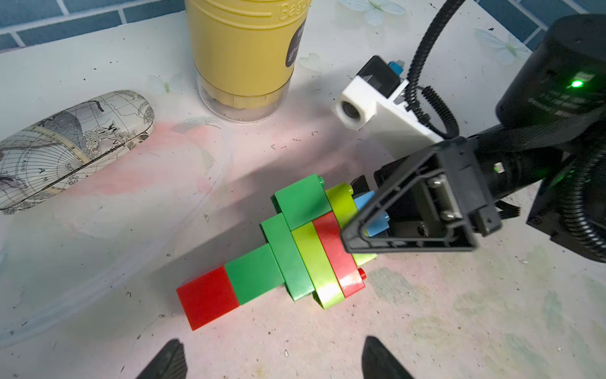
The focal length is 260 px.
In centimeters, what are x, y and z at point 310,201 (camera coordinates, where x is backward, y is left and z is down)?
(-20.2, -0.4, 0.9)

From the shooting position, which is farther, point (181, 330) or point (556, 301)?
point (556, 301)

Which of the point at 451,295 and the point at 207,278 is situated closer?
the point at 207,278

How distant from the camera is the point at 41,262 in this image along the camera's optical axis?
201mm

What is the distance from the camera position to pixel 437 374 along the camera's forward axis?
24.8cm

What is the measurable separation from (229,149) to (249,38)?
0.113 m

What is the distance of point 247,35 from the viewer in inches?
8.17

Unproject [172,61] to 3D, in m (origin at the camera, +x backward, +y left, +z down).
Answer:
(-0.317, 0.167, -0.152)

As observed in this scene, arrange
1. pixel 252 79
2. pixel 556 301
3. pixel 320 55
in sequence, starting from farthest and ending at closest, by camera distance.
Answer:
pixel 320 55 → pixel 556 301 → pixel 252 79

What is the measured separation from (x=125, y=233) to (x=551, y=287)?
44.4 centimetres

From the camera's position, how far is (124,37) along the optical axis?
31.5cm

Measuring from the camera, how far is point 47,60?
0.908 ft

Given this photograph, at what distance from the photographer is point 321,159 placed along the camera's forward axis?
311 mm

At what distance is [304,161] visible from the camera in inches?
11.97

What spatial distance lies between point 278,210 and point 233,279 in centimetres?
5.8

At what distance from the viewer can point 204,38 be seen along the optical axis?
0.724 feet

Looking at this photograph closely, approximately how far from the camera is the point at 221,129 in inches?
11.61

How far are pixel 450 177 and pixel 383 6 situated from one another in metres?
0.414

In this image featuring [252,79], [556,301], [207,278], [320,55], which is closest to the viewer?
[207,278]

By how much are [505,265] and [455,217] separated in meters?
0.203

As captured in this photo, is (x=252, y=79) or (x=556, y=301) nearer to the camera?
(x=252, y=79)

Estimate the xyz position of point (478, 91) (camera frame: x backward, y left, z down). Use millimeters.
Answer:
(-430, -259, -138)

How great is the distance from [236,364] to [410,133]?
8.59 inches
